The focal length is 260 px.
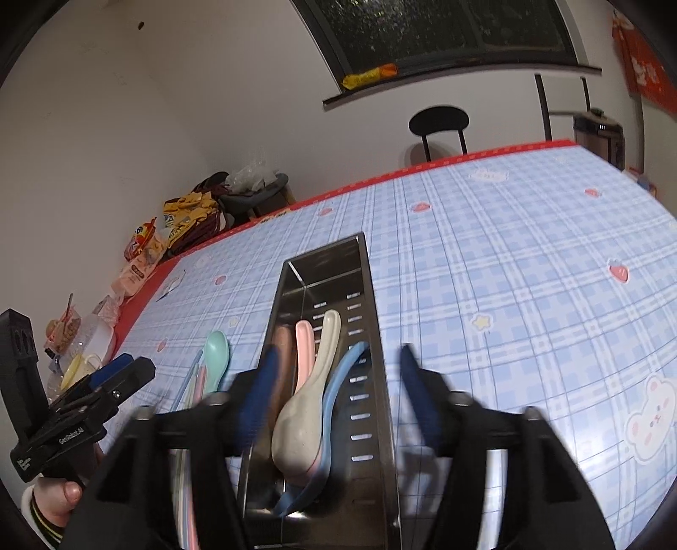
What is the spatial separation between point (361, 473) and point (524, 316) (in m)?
0.166

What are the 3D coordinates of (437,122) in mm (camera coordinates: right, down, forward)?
(388, -610, 814)

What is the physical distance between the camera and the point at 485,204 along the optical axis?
28.8 centimetres

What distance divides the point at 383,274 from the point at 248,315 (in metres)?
0.177

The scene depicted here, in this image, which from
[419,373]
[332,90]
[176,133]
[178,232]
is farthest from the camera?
[176,133]

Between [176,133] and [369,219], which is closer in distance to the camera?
[369,219]

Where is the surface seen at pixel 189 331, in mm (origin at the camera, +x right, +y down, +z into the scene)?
(-231, 78, 356)

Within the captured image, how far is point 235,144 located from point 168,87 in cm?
59.1

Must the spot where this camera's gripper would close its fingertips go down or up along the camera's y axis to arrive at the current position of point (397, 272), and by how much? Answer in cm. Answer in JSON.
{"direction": "up", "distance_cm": 4.5}

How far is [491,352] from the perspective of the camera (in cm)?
16.0

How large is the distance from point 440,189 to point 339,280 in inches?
8.68

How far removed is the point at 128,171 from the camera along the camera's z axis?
30.94 inches

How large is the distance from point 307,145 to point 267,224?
78.8 centimetres

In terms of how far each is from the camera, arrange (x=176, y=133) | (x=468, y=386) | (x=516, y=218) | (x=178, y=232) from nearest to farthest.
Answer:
(x=468, y=386), (x=516, y=218), (x=178, y=232), (x=176, y=133)

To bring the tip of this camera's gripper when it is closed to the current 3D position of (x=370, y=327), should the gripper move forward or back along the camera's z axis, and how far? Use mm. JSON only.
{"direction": "forward", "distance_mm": 46}

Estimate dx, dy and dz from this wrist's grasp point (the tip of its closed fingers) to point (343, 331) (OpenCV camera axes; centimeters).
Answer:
(0.5, 1.0, 10.8)

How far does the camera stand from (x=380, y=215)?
1.211 ft

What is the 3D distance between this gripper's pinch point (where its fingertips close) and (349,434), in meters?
0.076

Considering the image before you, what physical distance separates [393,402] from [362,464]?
0.164 feet

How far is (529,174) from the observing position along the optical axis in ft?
0.972

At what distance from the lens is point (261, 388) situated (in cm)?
9.3

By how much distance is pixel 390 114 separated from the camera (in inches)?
38.30

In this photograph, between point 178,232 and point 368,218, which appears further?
point 178,232

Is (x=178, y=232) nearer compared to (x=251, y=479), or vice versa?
(x=251, y=479)

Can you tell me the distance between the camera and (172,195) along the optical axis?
1022mm

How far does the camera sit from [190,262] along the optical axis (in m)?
0.608

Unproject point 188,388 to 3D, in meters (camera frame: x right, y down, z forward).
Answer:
(-0.180, 0.130, 0.260)
